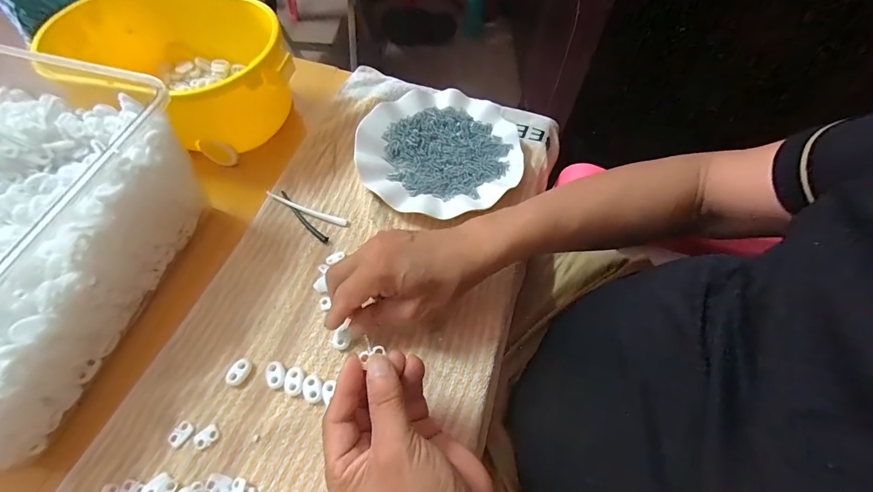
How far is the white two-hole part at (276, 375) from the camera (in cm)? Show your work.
Edge pixels: (275, 361), (275, 390)
Actual size across the view: about 2.4 cm
Apparent size = 390 - 361 = 29 px
Focal length: about 380 px
Depth = focal length * actual size / apparent size = 380 * 2.4 / 29 = 31.4 cm
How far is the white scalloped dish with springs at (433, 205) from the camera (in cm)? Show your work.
Edge pixels: (353, 153), (523, 153)
Actual size across the view: about 19.5 cm
Apparent size = 523 - 353 = 170 px
Depth = focal length * actual size / apparent size = 380 * 19.5 / 170 = 43.6 cm
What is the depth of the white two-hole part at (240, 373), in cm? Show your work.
Edge pixels: (248, 359), (228, 385)
Actual size across the view: about 2.7 cm
Apparent size = sqrt((248 - 228)^2 + (385 - 359)^2) = 33 px
Depth = focal length * actual size / apparent size = 380 * 2.7 / 33 = 31.1 cm
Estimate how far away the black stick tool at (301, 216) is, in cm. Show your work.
Edge pixels: (280, 193), (328, 243)
Actual size across the view: about 7.2 cm
Apparent size = sqrt((328 - 280)^2 + (243 - 193)^2) = 69 px
Depth = focal length * actual size / apparent size = 380 * 7.2 / 69 = 39.7 cm
